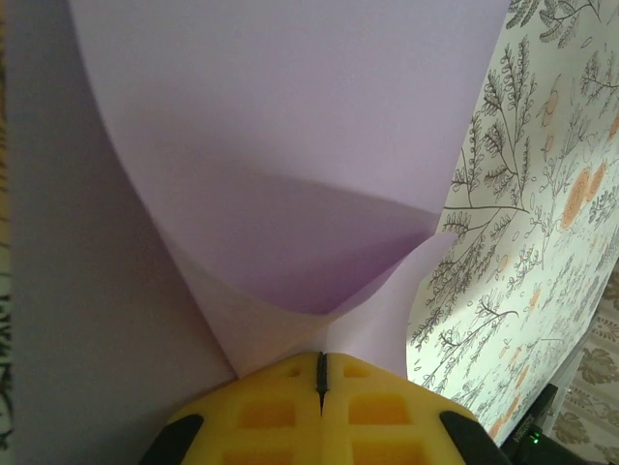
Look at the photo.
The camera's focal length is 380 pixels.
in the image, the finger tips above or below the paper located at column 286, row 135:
below
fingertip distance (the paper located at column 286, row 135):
2.3in
